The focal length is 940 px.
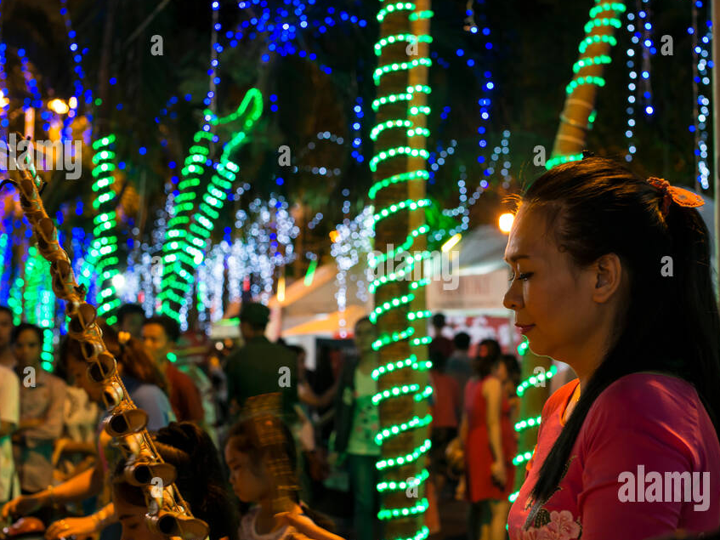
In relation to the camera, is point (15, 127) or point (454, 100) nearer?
point (454, 100)

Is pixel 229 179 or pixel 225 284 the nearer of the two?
pixel 229 179

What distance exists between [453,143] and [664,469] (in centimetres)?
1042

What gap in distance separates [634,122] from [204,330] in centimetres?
1910

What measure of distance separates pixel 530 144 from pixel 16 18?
8.61 meters

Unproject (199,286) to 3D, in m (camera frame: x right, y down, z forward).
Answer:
(-4.13, 0.43, 24.52)

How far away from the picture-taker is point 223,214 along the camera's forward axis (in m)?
14.8

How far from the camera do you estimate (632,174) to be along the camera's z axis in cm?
206

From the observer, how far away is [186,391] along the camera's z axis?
6.66 m

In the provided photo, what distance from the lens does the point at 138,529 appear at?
10.6ft

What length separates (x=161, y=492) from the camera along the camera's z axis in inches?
80.2

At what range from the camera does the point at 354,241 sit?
23.9m

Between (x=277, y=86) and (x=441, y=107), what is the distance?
2215 mm

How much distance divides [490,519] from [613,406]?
21.7 ft

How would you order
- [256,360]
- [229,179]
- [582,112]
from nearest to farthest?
[582,112] → [256,360] → [229,179]

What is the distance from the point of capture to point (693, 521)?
5.49 feet

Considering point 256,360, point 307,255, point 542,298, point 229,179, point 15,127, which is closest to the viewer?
point 542,298

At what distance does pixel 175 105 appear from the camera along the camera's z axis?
13662mm

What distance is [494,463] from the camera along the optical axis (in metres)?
7.84

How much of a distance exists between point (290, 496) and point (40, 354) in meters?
6.31

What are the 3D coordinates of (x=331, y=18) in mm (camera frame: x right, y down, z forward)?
(-306, -2798, 10636)

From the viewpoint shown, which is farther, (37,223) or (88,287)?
(88,287)

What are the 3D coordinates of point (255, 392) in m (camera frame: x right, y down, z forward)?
(-0.76, 0.90, 6.92)
